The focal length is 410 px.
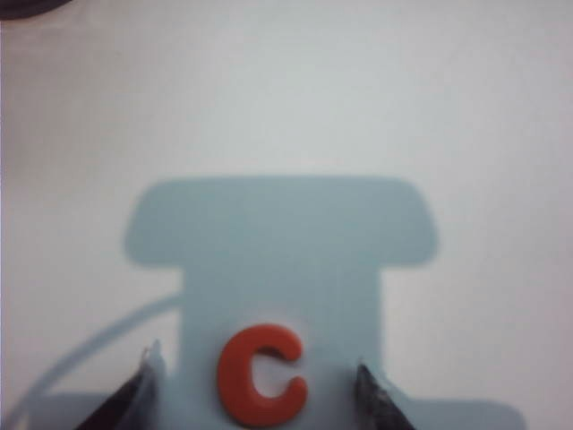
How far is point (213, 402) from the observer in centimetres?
10.4

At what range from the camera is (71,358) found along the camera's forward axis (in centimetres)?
10.6

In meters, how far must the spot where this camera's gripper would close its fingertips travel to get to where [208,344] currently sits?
0.02

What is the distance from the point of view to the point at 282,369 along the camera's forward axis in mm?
104

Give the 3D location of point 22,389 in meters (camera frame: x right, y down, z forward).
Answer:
(-0.070, 0.046, 0.105)

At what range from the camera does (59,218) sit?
111mm

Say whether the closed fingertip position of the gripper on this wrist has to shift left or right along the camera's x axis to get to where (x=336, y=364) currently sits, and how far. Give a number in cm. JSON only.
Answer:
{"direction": "right", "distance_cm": 2.0}

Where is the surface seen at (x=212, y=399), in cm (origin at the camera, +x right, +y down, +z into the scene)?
(-2.0, 4.7, 10.4)

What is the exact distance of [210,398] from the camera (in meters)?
0.10

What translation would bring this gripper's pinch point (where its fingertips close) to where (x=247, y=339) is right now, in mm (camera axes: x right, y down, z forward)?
(-2, -6, 7)

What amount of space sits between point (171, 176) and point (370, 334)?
67 mm

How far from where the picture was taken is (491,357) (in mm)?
101

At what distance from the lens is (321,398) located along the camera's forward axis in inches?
4.03

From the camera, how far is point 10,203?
110 millimetres

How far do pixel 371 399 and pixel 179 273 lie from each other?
5.6 cm

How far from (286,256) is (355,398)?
0.126ft

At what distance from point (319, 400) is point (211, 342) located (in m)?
0.03

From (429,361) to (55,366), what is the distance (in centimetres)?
9.6

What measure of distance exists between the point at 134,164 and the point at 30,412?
0.07 m

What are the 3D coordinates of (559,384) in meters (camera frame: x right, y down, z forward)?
(0.066, 0.042, 0.100)

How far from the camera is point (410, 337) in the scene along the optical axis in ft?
0.34
